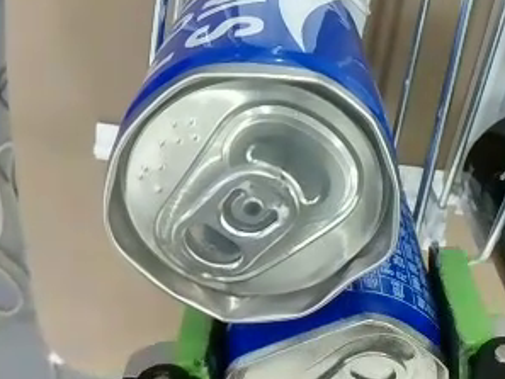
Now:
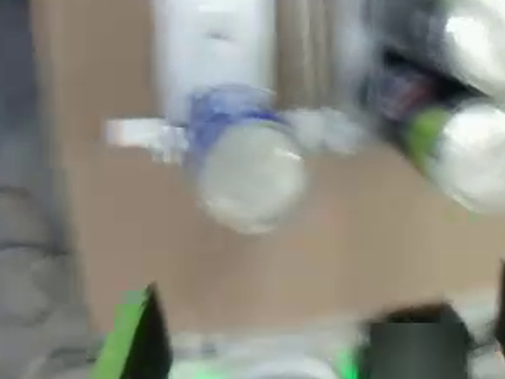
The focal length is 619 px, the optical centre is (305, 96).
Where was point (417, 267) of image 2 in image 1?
hidden
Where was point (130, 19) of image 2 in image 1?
out of view
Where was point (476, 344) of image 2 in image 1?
out of view
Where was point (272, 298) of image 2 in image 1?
hidden
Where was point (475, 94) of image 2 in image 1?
out of view
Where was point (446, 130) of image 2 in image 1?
out of view
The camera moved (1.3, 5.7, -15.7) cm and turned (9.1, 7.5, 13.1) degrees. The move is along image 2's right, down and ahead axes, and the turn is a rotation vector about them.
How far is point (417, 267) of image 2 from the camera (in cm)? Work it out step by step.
Match in image 1: hidden, so can't triangulate
Depth by eye ≈ 47.0 cm
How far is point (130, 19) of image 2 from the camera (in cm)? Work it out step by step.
Match in image 1: out of view, so can't triangulate
Depth by eye ≈ 37.8 cm
